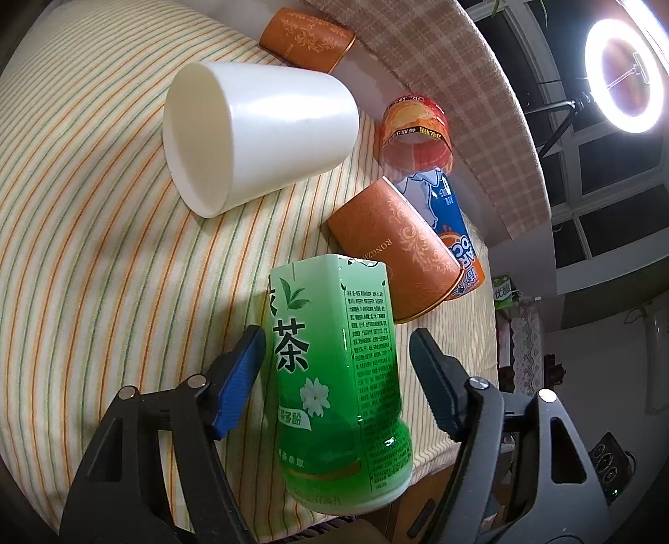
What distance is the green cup located at (335,377) from the camera at in millimeters? A rough figure will do. Leave out the unit. 89
Checking: how far is point (504,203) from my camera right now in millimeters? A rough figure will do. Leave out the unit. 430
How much distance lies between the green cup located at (335,377) and point (379,398), point to point in millimeters? A rough figure will do. Leave out the unit. 22
Can you tell how far point (411,142) is from the camera in millimeters? A rough figure will do. Leave out the unit. 226
Find which of the copper cup located at (397,255) and the blue can located at (454,234) lies farther from the camera. blue can
Of point (464,160) and point (146,119), which one is farther from the camera? point (464,160)
How far does the camera sit from point (379,398) in millimeters? A rough figure will do. Leave out the unit. 93
From the camera, how far is point (351,270) in millimeters? A rough figure will do. Leave out the unit. 103
